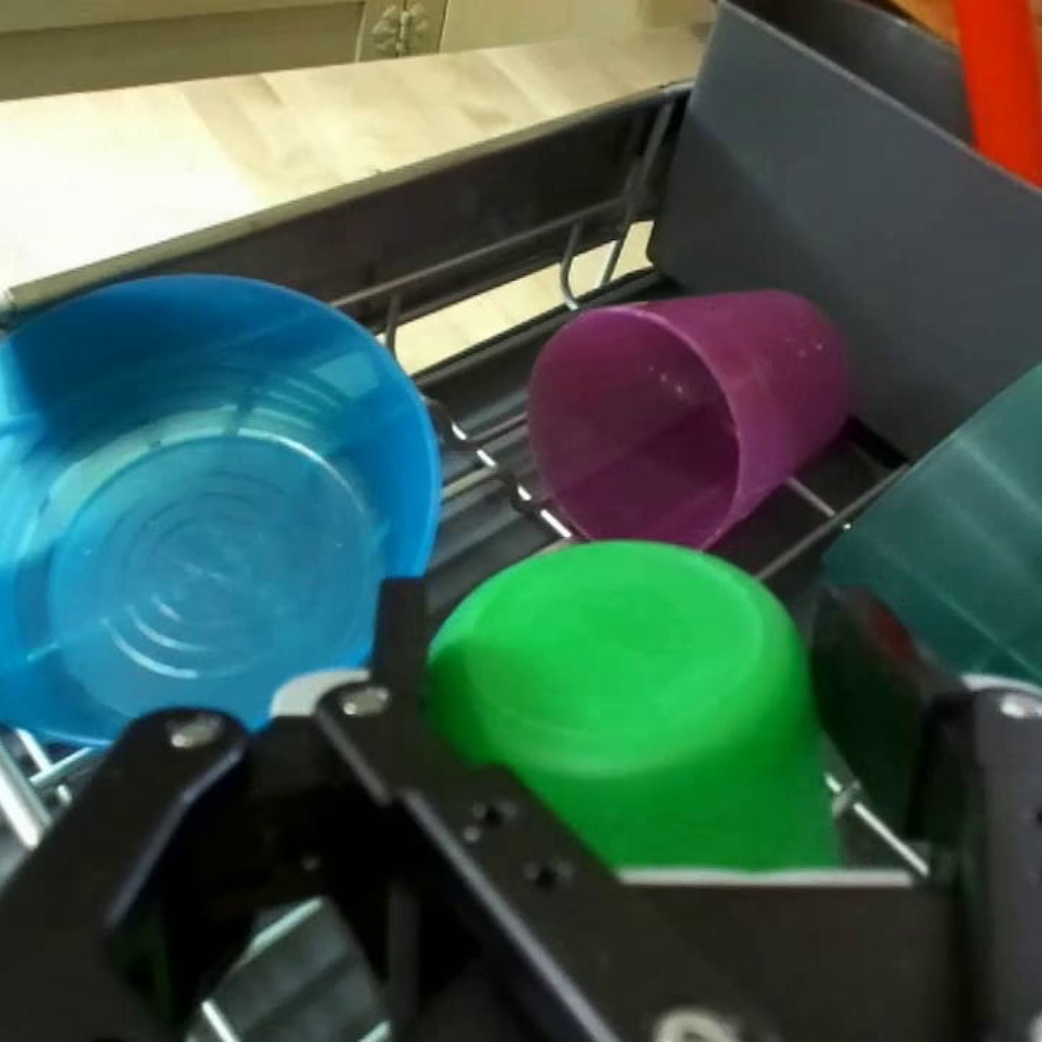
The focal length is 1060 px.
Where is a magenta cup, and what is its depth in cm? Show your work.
Pixel: (676, 468)
Opposite edges: (533, 440), (849, 405)
Size in the image = √((849 − 533)² + (440 − 405)²) = 318 px
Physical size ≈ 9.7 cm
Depth = focal length × physical size ÷ size in the image = 1060 × 9.7 ÷ 318 = 32.3 cm
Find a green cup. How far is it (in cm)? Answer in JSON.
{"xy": [618, 660], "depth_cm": 15.2}
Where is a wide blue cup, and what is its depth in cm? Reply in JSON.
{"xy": [167, 508], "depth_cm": 28.9}
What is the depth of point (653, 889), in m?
0.096
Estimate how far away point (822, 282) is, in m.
0.364
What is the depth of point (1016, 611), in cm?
26.1
